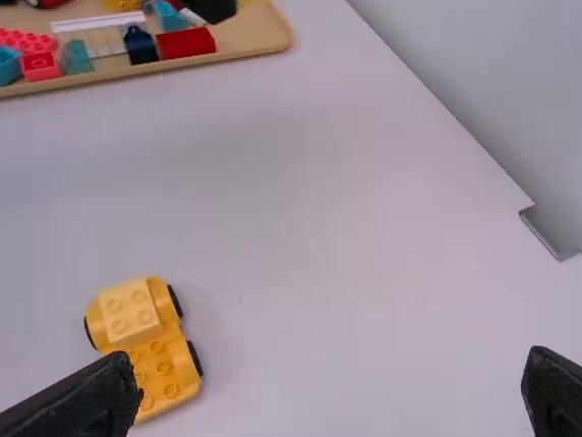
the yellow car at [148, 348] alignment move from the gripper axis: left 0.122 meters, down 0.118 meters
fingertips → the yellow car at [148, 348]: 0.216 meters
